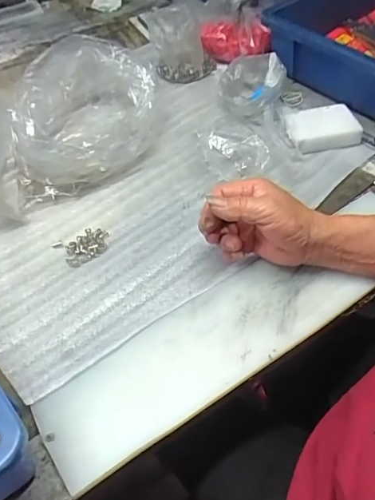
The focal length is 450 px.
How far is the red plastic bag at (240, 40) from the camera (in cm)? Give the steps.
Edges: (202, 45), (271, 34)
Real size ≈ 10.3 cm
Size in pixels = √((271 − 202)² + (45 − 34)²) = 70 px
Depth = focal length × real size ÷ size in pixels = 450 × 10.3 ÷ 70 = 66.2 cm
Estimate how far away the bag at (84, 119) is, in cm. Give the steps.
Edges: (71, 34), (71, 196)
Real size ≈ 19.2 cm
Size in pixels = 196 − 34 = 162 px
Depth = focal length × real size ÷ size in pixels = 450 × 19.2 ÷ 162 = 53.3 cm
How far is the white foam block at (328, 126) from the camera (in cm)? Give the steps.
Edges: (287, 136), (360, 124)
Real size ≈ 9.0 cm
Size in pixels = √((360 − 287)² + (136 − 124)²) = 74 px
Depth = focal length × real size ÷ size in pixels = 450 × 9.0 ÷ 74 = 54.7 cm
